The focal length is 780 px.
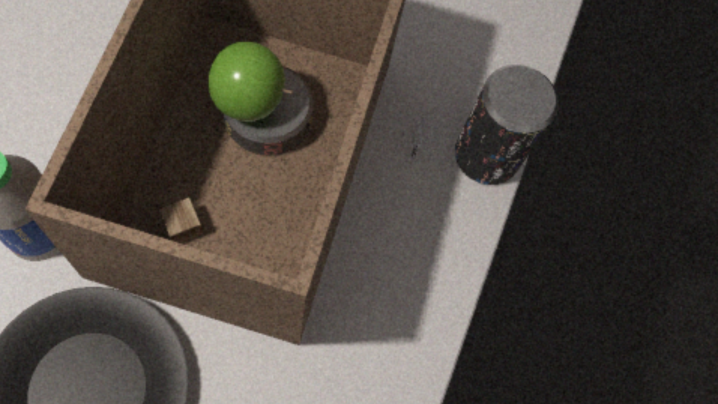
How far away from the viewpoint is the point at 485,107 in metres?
0.652

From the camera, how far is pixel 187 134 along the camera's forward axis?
0.742 metres

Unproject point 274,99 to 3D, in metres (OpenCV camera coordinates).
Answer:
(-0.074, -0.089, 0.677)

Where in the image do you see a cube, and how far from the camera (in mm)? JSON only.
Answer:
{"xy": [181, 221], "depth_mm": 681}

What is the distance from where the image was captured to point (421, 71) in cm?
79.7

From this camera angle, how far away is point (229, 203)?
72.1cm

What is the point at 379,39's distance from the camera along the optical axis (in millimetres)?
605

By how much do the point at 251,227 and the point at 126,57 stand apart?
19.5 centimetres

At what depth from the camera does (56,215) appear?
0.529m

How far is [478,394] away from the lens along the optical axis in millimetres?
1501

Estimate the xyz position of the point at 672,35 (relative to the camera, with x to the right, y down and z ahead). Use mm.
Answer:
(753, -401, 1859)

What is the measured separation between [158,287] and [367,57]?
1.015ft

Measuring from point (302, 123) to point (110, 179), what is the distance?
0.588 feet

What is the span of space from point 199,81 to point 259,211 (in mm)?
149

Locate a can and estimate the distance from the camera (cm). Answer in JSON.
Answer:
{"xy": [505, 123], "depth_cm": 64.6}

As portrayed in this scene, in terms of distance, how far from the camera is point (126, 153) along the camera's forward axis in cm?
67.1
